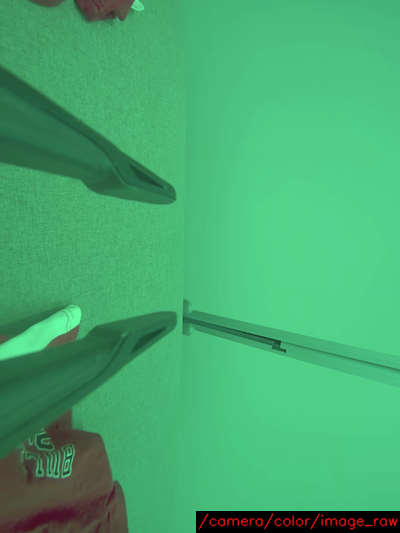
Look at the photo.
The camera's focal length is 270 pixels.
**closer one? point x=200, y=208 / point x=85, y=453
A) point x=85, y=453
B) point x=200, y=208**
A

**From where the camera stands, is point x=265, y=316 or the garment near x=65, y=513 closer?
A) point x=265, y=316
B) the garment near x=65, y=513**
B

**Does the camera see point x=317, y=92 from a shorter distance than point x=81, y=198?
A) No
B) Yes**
A

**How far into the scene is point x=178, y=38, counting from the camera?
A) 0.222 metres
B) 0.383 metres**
B

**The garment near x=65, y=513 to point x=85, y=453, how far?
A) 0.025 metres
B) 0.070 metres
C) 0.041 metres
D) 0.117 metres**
C

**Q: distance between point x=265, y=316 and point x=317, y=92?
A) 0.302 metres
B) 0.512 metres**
B

